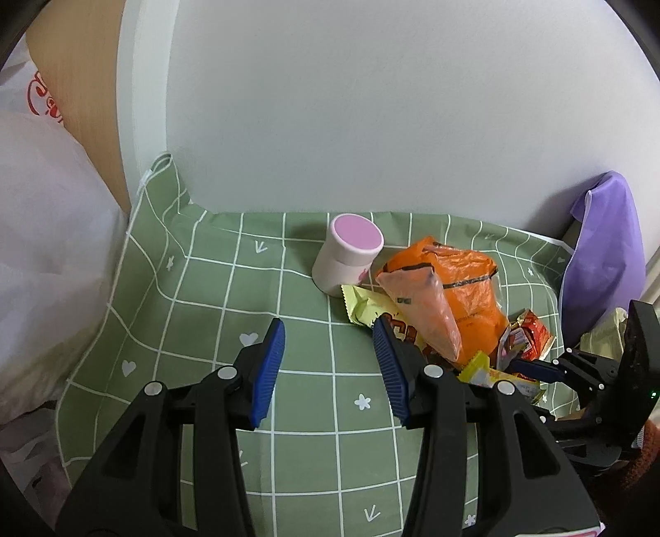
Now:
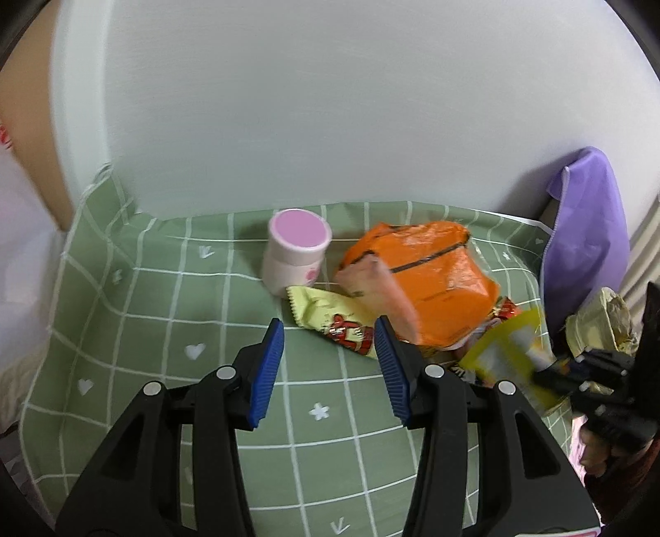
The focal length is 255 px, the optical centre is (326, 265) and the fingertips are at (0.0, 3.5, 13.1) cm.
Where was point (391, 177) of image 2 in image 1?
[434, 191]
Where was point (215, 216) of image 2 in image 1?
[269, 214]
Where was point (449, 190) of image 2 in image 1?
[484, 207]
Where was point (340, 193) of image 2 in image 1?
[387, 203]
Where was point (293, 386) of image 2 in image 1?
[340, 377]
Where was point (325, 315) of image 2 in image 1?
[375, 313]
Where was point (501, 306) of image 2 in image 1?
[524, 317]
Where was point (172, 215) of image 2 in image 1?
[226, 208]
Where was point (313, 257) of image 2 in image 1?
[367, 259]
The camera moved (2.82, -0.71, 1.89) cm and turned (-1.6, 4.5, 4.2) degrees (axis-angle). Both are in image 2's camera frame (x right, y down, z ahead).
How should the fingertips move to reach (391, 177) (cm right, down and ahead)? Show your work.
Match in image 1: (434, 191)
Lens distortion: too large to triangulate
Depth ~ 25.7 cm
Right of the camera ~ 7.0 cm
Down from the camera ~ -9.5 cm
Offset = (right, down, depth) - fingertips = (7.0, -9.5, 25.7) - (0.0, 3.5, 13.1) = (7.0, -13.0, 12.6) cm
If I closed now, would that point be between the fingertips? no
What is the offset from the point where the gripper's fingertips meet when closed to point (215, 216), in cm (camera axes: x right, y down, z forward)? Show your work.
Match in image 1: (269, 214)
Lens distortion: too large to triangulate
Depth ~ 25.4 cm
Right of the camera ~ -12.0 cm
Down from the camera ~ -5.3 cm
Offset = (right, down, depth) - fingertips = (-12.0, -5.3, 25.4) - (0.0, 3.5, 13.1) = (-12.0, -8.8, 12.3) cm
If I closed now, would that point be between the fingertips? no
